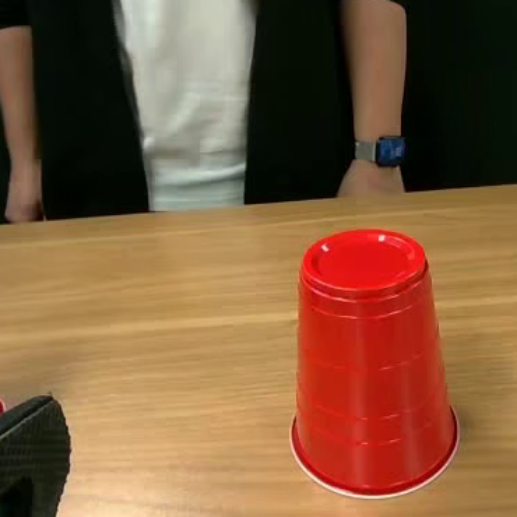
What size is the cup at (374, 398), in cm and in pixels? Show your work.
Physical span ~ 13.6 cm
Opposite edges: (374, 231), (374, 498)
Span in pixels = 498 - 231 = 267 px
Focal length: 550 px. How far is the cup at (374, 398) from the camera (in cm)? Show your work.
Distance from the camera = focal length * physical span / span in pixels = 550 * 13.6 / 267 = 28.0 cm
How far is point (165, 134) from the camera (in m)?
0.634
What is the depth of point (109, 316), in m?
0.447
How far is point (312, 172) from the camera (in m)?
0.671
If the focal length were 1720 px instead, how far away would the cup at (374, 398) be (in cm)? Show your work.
Distance from the camera = focal length * physical span / span in pixels = 1720 * 13.6 / 267 = 87.6 cm
